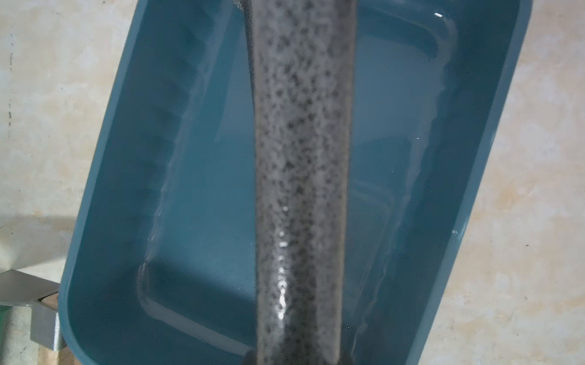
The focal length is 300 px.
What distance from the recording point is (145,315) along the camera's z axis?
10.35 inches

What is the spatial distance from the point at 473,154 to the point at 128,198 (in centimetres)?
25.6

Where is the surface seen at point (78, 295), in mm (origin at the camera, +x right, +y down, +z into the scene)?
(-154, 76, 216)

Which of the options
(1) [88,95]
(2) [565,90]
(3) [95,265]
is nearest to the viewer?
(3) [95,265]

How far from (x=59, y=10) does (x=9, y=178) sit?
0.164 metres

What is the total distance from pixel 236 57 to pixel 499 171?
0.821ft

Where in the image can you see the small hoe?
(303,136)

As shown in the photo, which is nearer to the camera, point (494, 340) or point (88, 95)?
point (494, 340)

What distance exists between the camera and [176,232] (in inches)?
10.86

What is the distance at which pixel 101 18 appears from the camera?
29.4 centimetres

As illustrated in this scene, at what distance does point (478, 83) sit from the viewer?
207mm

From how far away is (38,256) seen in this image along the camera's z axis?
0.297 metres

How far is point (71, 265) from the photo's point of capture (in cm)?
20.8

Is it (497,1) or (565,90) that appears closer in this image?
(497,1)

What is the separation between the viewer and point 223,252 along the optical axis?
0.272m

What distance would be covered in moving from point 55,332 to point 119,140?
0.454ft

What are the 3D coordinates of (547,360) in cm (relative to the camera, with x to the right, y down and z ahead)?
(21.8, 14.1, 24.4)

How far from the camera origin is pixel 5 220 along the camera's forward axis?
0.302 m
